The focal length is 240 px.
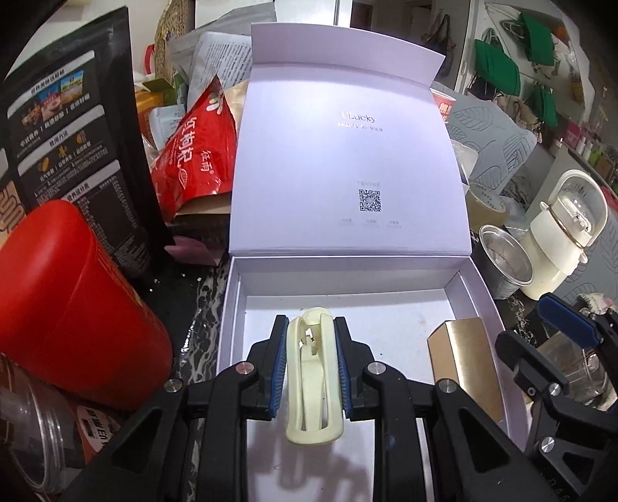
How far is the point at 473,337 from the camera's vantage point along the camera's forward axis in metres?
0.156

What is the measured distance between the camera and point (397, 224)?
18.6 cm

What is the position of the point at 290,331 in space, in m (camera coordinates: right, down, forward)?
(-0.008, 0.032, 0.105)

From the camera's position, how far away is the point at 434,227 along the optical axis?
7.47 inches

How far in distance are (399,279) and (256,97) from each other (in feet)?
0.733

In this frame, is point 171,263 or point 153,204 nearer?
point 153,204

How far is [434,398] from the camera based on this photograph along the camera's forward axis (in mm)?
62

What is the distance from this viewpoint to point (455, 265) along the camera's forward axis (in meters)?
0.201

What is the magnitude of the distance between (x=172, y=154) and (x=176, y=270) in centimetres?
12.4

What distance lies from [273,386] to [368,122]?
0.225 meters

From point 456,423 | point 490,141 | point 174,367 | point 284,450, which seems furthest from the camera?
point 490,141

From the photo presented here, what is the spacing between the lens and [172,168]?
0.189 m

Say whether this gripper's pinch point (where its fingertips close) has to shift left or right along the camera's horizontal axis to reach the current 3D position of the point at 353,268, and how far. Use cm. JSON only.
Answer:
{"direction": "right", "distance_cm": 3.8}

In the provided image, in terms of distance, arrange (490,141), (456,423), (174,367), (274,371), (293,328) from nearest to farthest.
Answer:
(456,423) → (274,371) → (293,328) → (174,367) → (490,141)

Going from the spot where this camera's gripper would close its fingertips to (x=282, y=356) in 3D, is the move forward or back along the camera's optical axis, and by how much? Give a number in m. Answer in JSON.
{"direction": "back", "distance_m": 0.038}

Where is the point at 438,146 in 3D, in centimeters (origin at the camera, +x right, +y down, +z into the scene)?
(13.8, -12.0, 20.0)

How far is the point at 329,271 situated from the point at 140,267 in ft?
0.589

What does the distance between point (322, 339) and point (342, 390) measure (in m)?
0.026

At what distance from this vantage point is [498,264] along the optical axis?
251 mm

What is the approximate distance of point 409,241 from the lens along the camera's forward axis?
0.610 ft

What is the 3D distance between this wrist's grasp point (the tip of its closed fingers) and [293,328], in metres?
0.026

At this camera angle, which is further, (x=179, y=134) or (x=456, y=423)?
(x=179, y=134)

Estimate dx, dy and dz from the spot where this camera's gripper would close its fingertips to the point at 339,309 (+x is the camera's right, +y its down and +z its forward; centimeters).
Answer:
(2.9, 0.9, 8.1)

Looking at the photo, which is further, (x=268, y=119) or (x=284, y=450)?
(x=268, y=119)

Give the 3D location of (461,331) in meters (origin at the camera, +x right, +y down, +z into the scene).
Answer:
(0.127, 0.058, 0.161)

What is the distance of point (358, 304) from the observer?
0.215m

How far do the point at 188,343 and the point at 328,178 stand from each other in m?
0.187
